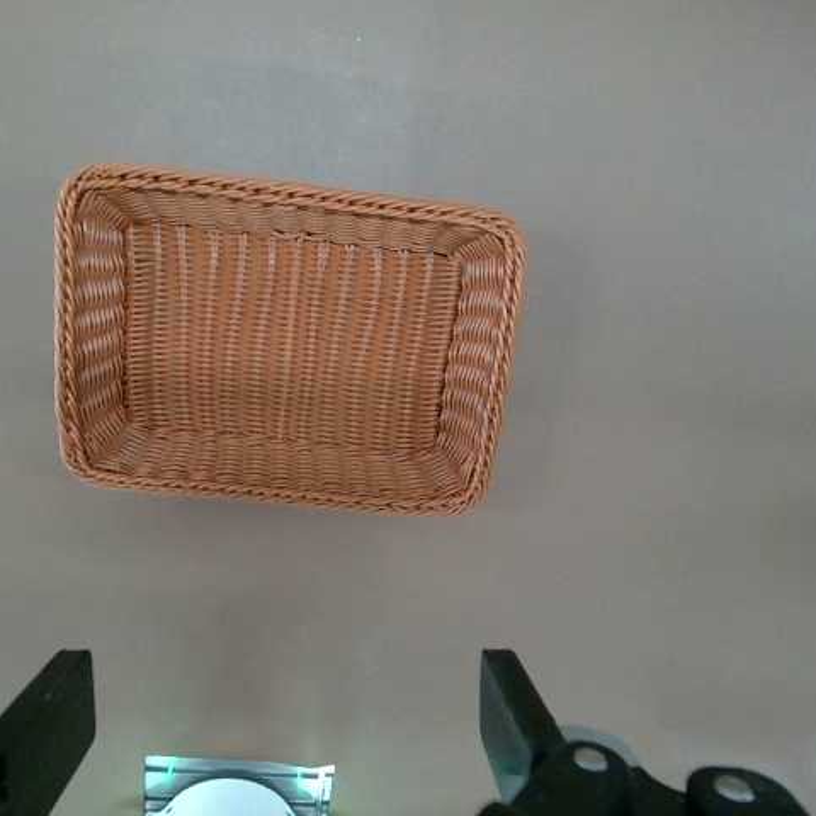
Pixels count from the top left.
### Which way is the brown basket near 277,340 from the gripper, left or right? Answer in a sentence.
Relative to my fingers, the brown basket near 277,340 is on my left.

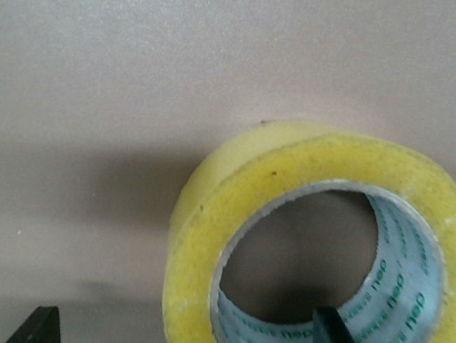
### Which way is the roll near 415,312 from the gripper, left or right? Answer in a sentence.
Relative to my fingers, the roll near 415,312 is on my right.

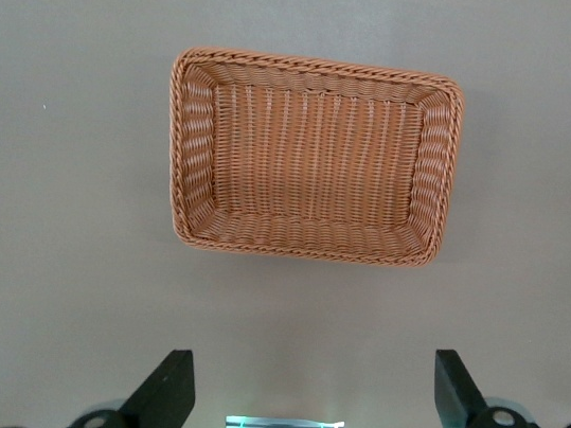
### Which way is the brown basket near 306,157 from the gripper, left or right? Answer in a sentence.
Relative to my fingers, the brown basket near 306,157 is on my left.

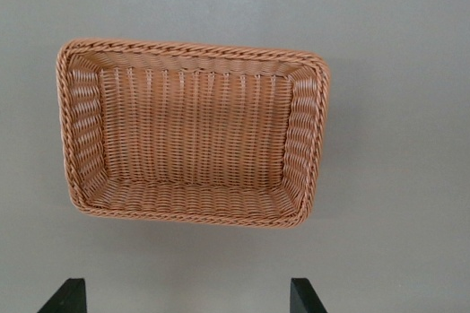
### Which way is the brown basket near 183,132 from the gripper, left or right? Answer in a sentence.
Relative to my fingers, the brown basket near 183,132 is on my left.

